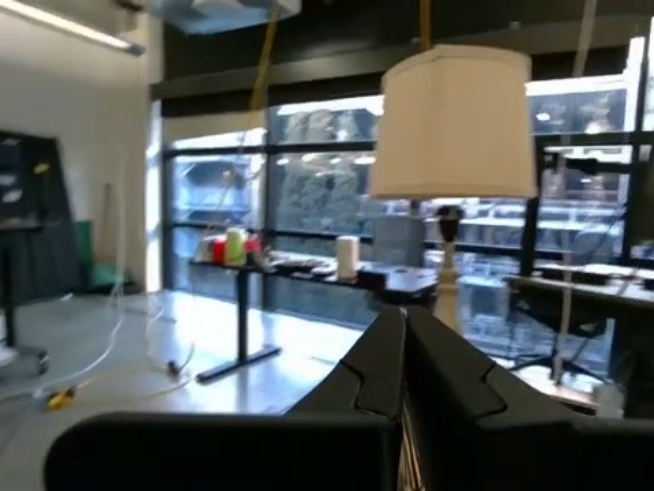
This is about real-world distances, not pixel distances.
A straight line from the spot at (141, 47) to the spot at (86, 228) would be 204cm long.
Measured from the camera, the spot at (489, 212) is 345cm away.
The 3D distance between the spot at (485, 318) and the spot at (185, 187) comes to 362cm.
